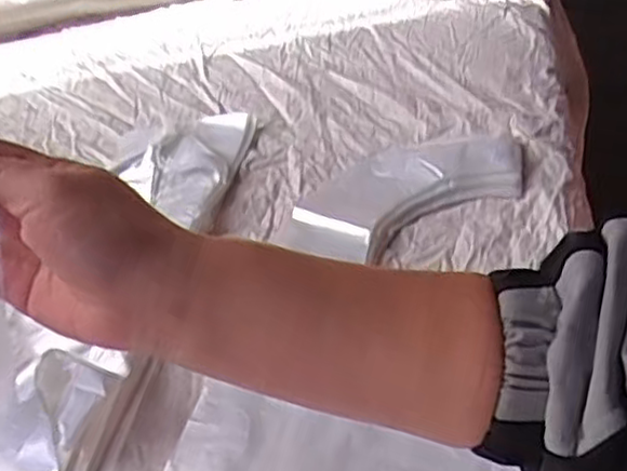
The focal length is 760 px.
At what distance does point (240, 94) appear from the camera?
0.74 meters

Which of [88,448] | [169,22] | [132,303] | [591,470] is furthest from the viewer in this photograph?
[169,22]

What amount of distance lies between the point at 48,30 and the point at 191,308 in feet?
2.28

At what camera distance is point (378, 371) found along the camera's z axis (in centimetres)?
30.0

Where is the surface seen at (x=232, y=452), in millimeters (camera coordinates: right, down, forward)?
(-46, 125, 450)

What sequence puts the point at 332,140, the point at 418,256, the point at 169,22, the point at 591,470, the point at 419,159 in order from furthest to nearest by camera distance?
the point at 169,22, the point at 332,140, the point at 419,159, the point at 418,256, the point at 591,470

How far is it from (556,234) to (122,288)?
0.35m

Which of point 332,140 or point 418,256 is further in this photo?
point 332,140

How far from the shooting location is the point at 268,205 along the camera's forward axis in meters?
0.62

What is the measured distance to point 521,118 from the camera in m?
0.65

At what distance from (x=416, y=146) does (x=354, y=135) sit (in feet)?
0.20

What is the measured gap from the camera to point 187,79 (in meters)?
0.79

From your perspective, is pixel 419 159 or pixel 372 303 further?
pixel 419 159

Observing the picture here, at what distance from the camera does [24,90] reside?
81.5 cm

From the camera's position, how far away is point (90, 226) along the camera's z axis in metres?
0.30

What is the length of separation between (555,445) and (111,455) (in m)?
0.29

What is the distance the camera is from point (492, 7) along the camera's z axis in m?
0.80

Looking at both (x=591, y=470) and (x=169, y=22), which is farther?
(x=169, y=22)

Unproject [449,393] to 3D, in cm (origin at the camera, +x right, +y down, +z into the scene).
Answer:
(5.4, 6.3, 30.0)

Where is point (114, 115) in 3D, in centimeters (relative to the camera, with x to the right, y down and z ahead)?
(-19.5, -11.9, 75.7)

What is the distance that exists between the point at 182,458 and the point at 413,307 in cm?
21.2

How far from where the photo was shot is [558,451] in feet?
0.92

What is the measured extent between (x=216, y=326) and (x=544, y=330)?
13.1 centimetres
